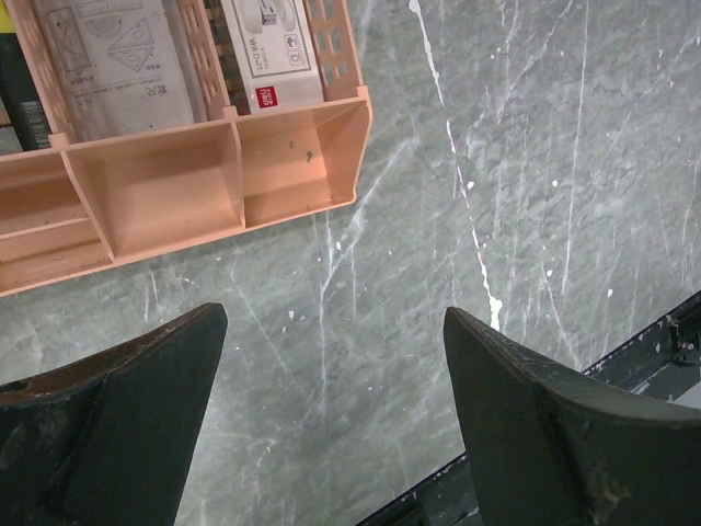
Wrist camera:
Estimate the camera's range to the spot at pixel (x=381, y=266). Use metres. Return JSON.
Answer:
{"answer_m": 0.373}
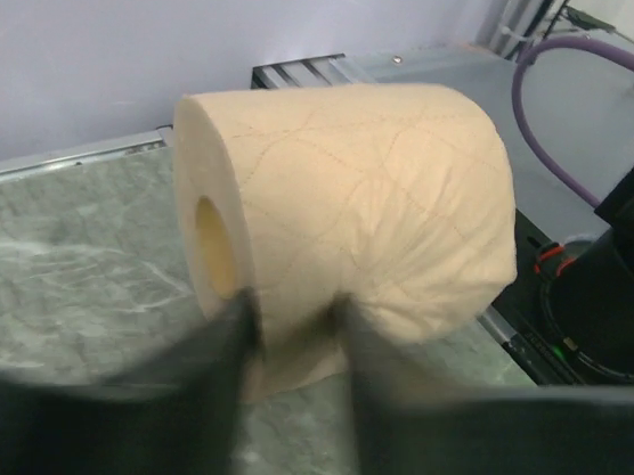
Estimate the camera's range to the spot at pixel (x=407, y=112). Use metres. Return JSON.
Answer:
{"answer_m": 0.152}
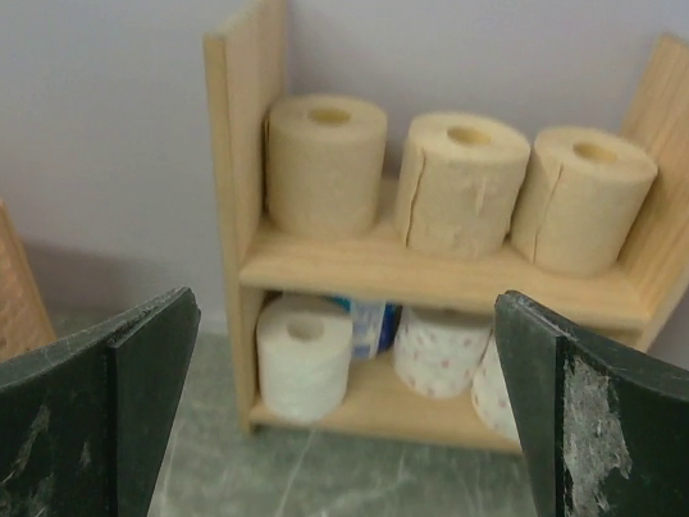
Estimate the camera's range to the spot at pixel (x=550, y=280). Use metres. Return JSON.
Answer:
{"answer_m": 0.473}
